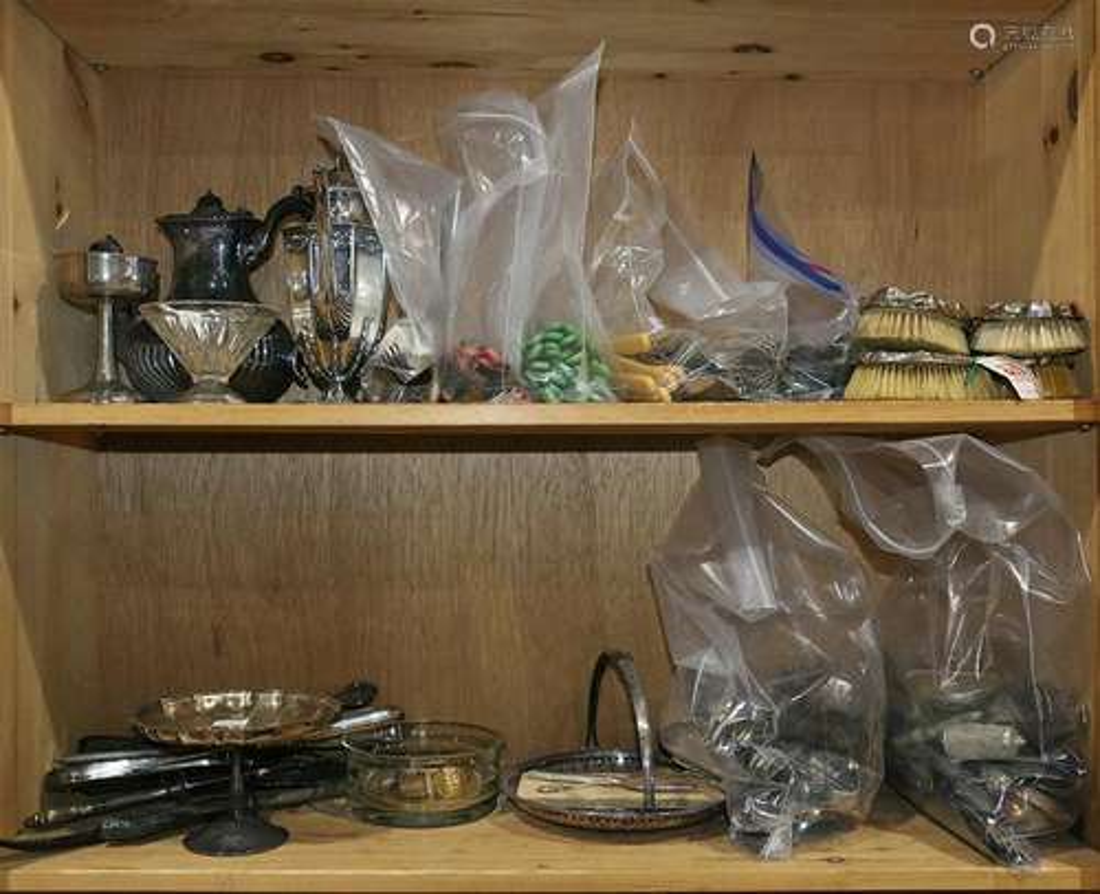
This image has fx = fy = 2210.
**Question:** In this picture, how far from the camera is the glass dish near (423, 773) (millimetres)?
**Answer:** Around 2192 millimetres.

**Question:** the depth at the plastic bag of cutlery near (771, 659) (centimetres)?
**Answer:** About 221.4 centimetres from the camera.

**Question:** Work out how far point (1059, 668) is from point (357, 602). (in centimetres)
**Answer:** Roughly 75.8 centimetres in a straight line.

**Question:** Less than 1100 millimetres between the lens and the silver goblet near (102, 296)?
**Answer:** No.

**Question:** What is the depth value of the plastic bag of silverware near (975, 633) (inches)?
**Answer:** The camera is 87.2 inches from the plastic bag of silverware near (975, 633).

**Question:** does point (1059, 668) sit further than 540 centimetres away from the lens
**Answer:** No.

